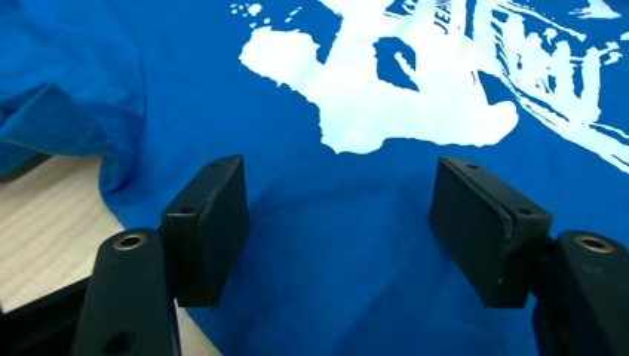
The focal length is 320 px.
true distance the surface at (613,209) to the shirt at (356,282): 9 cm
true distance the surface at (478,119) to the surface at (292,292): 9 cm
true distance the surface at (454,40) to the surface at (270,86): 8 cm
